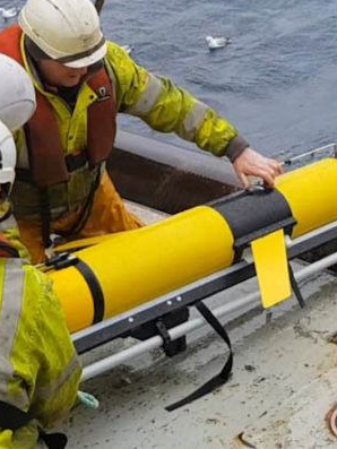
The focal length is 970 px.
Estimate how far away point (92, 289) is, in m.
3.27
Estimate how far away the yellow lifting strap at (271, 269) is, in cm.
368.6
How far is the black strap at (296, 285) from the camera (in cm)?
383.7
